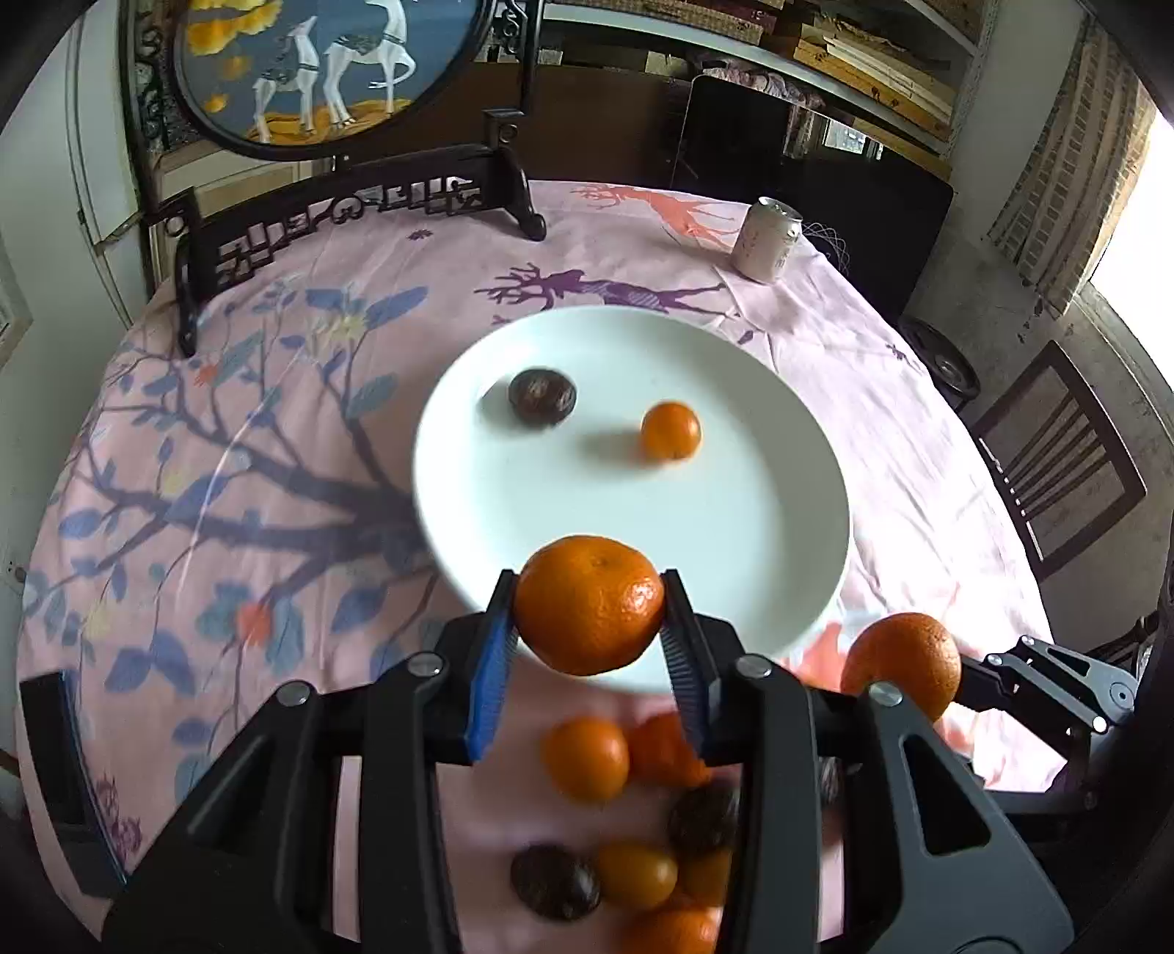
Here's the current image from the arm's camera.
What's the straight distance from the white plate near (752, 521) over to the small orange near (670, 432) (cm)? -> 7.4
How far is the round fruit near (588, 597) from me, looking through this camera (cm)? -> 9.8
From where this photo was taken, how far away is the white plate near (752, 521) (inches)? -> 10.2
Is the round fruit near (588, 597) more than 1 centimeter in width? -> yes
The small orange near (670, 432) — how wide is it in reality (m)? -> 0.035
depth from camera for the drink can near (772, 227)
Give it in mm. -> 398
